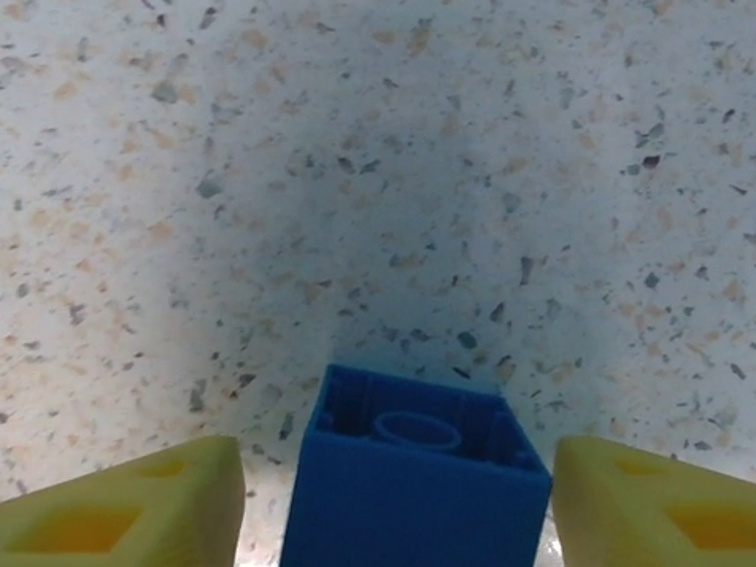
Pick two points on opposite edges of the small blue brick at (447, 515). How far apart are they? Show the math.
True span ≈ 3.1 cm
Edge pixels: (295, 486), (540, 533)
Span in pixels = √((540 - 295)² + (533 - 486)²) = 249 px
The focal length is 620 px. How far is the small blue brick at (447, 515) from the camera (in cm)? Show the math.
Depth = focal length · true span / span in pixels = 620 · 3.1 / 249 = 7.7 cm
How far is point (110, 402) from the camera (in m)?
0.107
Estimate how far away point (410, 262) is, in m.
0.106
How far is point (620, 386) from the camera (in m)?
0.108
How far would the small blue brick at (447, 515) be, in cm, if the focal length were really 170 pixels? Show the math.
Depth = focal length · true span / span in pixels = 170 · 3.1 / 249 = 2.1 cm
